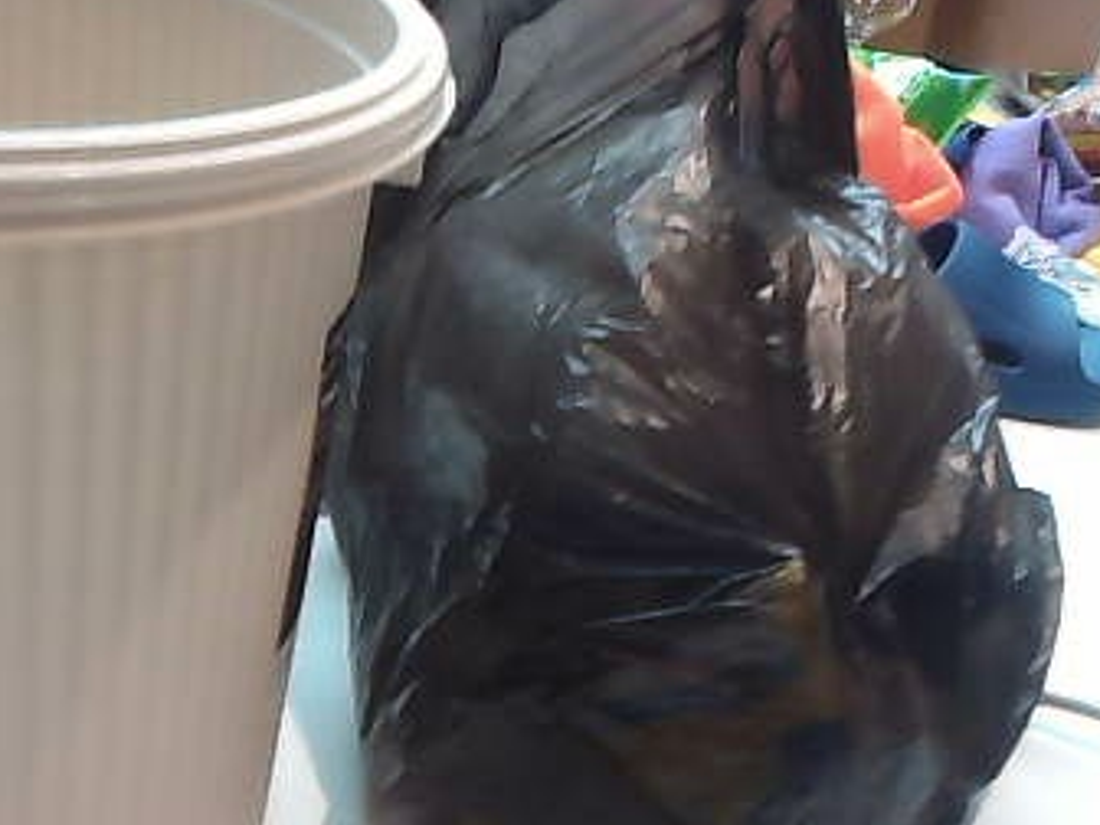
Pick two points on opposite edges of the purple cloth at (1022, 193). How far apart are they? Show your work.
Actual span ≈ 9.0 cm
Endpoints: (986, 136), (1055, 244)
Span in pixels = √((1055 − 986)² + (244 − 136)²) = 128 px
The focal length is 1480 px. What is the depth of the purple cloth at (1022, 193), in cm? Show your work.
Depth = focal length × actual span / span in pixels = 1480 × 9.0 / 128 = 104.1 cm
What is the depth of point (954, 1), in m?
1.40
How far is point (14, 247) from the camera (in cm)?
25.3
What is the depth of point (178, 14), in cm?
43.4
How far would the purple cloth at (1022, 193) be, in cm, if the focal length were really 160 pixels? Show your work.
Depth = focal length × actual span / span in pixels = 160 × 9.0 / 128 = 11.2 cm
